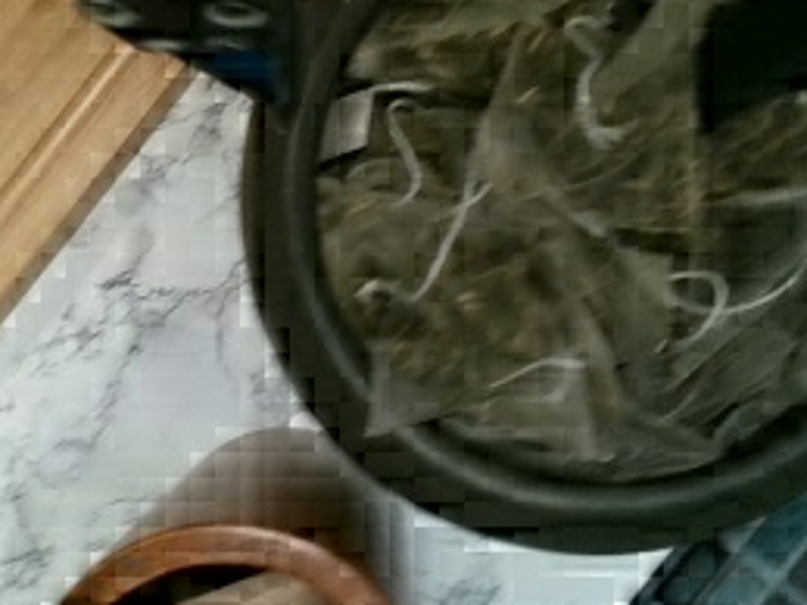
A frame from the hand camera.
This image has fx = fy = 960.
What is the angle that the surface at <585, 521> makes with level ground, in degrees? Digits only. 32
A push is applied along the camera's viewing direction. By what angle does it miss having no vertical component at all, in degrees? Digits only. 88
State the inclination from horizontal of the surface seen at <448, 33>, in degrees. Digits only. 12
